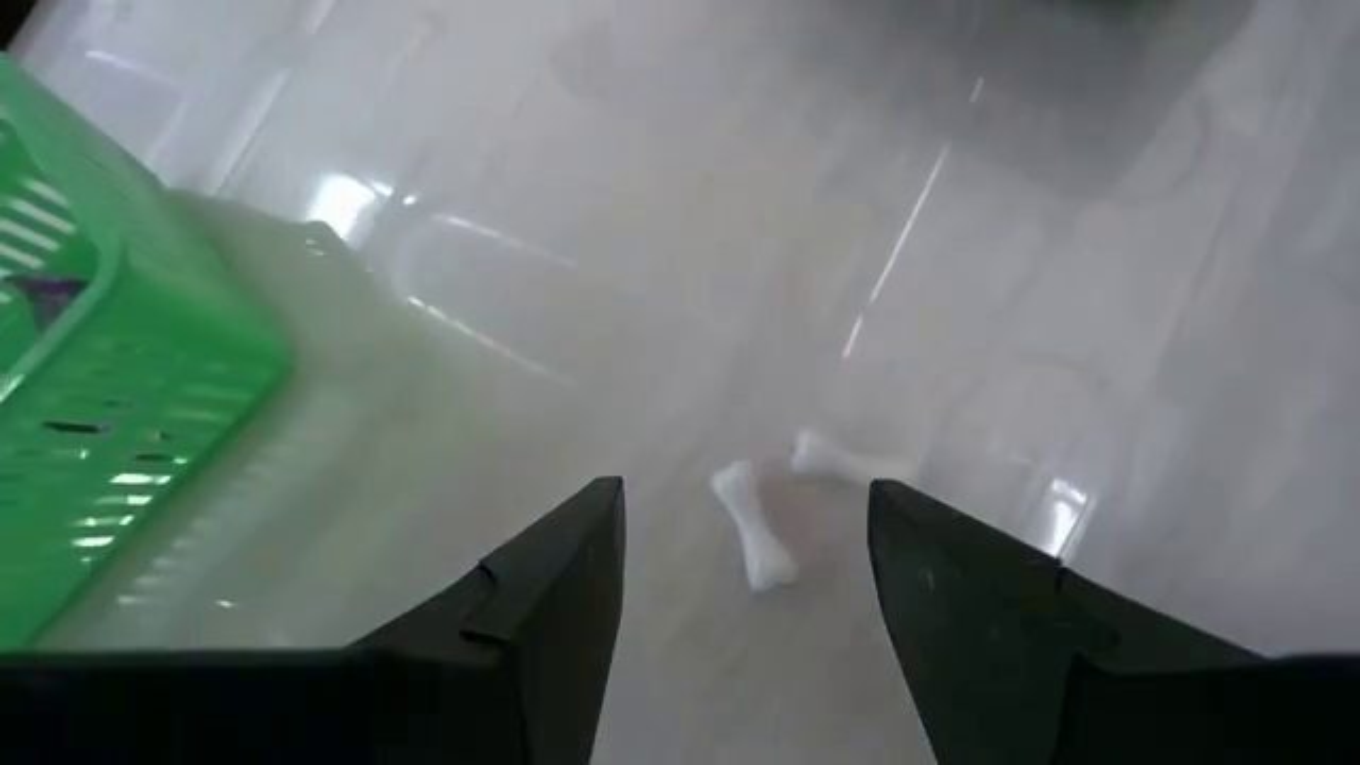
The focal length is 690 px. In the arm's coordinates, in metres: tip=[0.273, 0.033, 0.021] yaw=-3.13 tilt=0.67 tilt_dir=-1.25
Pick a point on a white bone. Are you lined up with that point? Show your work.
White bone: at (772, 566)
Where the gripper would land, going straight down: (771, 524)
Error right in the image ≈ 0.000 m
Error up in the image ≈ -0.008 m
Image right, in the arm's axes = (cos(yaw), sin(yaw)) = (cos(-3.13), sin(-3.13)) = (-1.000, -0.012)
Image up, in the arm's axes = (-sin(yaw), cos(yaw)) = (0.012, -1.000)
Move = error right × image right + error up × image up = 0.000 × (-1.000, -0.012) + (-0.008) × (0.012, -1.000) = (0.000, 0.008) m
Target = tip + move = (0.273, 0.033) + (0.000, 0.008) = (0.273, 0.041) m
Length of the move = √(0.000² + 0.008²) = 0.008 m
Lined up (within 0.02 m)? 0.008 < 0.02, so yes
